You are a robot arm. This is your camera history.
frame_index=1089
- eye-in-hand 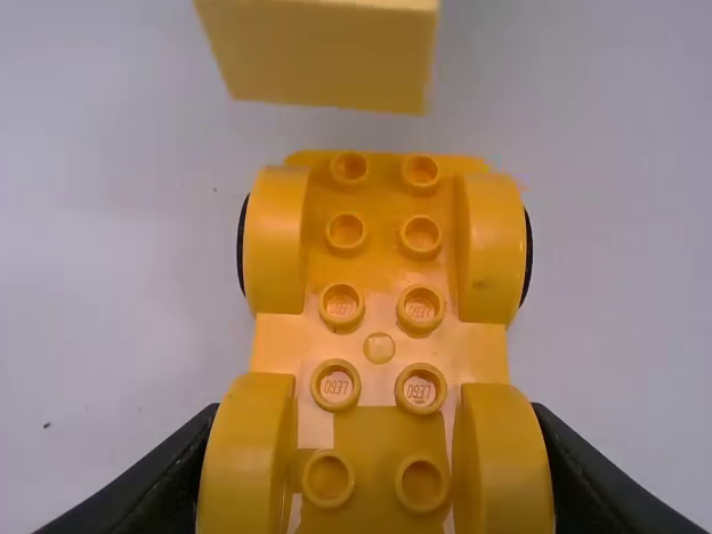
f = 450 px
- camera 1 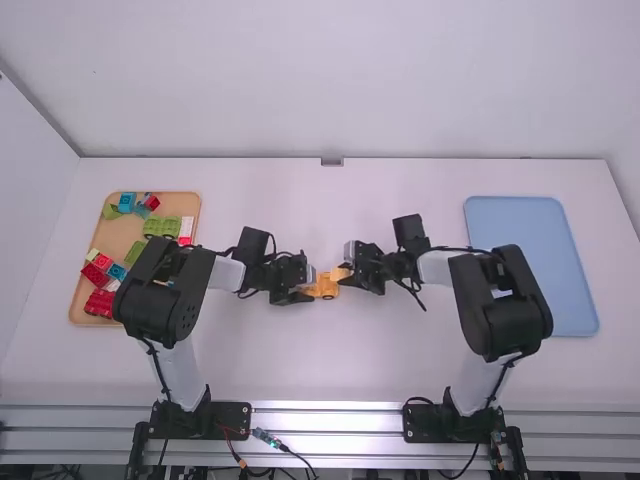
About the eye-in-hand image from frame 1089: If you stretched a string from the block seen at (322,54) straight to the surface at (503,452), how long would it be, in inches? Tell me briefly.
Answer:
Straight line: 2.6 in.
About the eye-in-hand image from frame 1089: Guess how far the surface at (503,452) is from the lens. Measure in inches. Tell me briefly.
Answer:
The camera is 2.7 in from the surface at (503,452).
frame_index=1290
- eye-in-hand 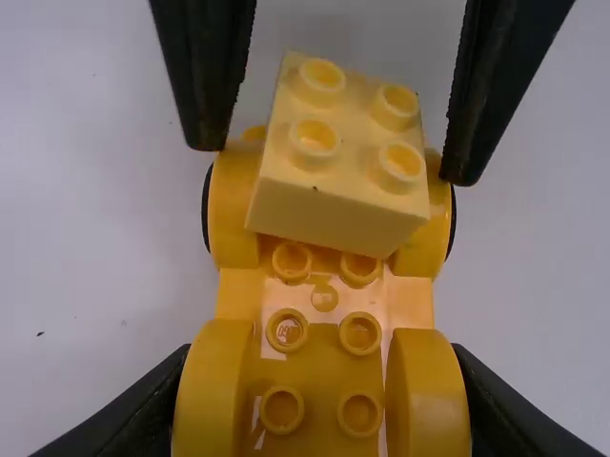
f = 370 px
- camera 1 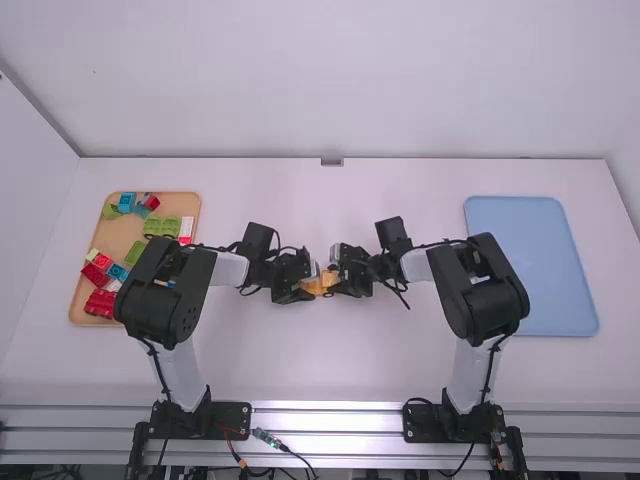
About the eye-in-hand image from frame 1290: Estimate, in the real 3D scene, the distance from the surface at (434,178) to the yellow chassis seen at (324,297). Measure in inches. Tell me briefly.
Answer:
Around 1.5 in, point to point.
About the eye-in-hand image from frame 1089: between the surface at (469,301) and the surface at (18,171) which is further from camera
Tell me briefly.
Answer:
The farther one is the surface at (18,171).
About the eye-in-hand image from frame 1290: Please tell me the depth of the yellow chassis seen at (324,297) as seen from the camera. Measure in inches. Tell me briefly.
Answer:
Approximately 3.4 in.
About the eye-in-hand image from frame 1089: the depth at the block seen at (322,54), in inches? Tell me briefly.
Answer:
The camera is 2.6 in from the block seen at (322,54).
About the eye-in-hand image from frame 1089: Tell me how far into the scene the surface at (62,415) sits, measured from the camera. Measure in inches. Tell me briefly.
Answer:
Its depth is about 4.5 in.
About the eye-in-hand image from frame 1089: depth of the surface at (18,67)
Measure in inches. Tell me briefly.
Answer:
I'd estimate 6.7 in.
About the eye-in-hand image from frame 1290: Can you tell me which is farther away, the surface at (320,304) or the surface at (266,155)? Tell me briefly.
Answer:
The surface at (320,304) sits farther back.
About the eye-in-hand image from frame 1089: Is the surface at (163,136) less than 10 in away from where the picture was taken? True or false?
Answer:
True.
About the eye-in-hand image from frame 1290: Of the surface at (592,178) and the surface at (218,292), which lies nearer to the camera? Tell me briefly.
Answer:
Pretty sure it's the surface at (218,292).
